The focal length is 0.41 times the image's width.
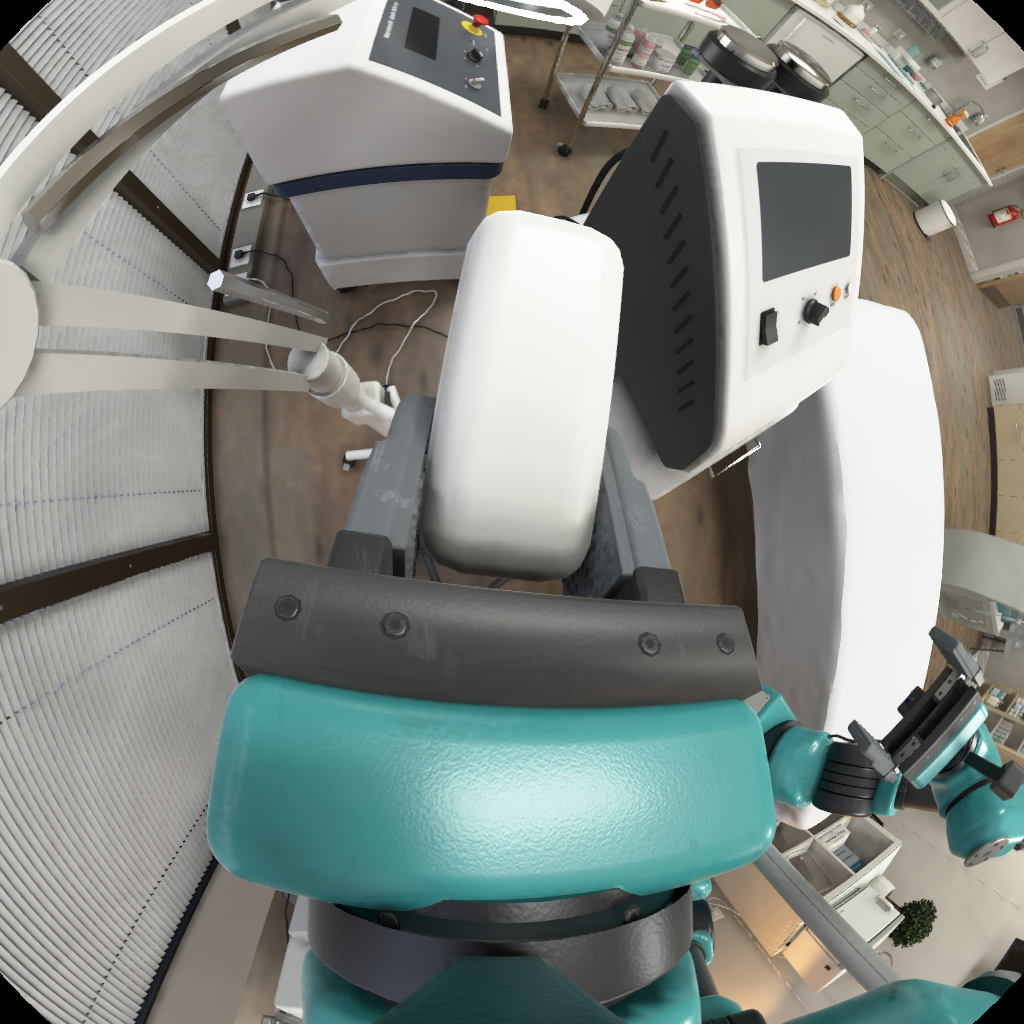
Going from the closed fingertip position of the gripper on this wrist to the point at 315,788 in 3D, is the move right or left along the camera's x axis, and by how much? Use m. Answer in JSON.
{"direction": "left", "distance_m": 0.023}

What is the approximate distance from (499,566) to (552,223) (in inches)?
3.46

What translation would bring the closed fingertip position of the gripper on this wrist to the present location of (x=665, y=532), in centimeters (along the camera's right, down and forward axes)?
(55.8, 9.2, 130.3)

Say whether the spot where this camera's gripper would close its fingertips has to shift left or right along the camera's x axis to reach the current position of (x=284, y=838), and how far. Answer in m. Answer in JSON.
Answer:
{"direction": "left", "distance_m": 0.026}

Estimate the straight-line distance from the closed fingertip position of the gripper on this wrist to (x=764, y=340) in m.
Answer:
0.35

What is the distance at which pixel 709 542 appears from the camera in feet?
4.81

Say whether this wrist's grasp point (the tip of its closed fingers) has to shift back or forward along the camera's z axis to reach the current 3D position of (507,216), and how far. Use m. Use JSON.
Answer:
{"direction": "back", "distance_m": 0.043}

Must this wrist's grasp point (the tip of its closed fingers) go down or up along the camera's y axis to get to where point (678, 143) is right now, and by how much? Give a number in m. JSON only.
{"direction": "up", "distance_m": 0.270}

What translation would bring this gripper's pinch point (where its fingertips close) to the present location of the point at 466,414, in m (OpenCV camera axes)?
(-0.007, -0.004, -0.041)

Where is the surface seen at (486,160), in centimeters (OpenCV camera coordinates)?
(-5.0, -69.0, 61.0)

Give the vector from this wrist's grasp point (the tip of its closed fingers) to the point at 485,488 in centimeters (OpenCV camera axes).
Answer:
(-0.3, 1.2, -4.0)

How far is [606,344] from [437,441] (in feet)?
0.15

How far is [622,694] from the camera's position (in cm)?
6.1

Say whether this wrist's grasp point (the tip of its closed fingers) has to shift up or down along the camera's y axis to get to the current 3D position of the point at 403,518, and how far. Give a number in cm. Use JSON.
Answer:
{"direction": "down", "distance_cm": 1.9}

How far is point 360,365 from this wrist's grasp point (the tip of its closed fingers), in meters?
1.29

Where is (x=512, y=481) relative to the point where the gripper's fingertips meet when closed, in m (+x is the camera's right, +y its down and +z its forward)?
(0.003, 0.011, -0.039)

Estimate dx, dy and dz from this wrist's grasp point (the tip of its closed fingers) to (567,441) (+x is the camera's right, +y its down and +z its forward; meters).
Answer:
(0.015, 0.002, -0.038)

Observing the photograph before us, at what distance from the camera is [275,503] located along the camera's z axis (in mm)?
1225

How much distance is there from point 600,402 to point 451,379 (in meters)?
0.04

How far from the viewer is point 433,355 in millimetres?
1268
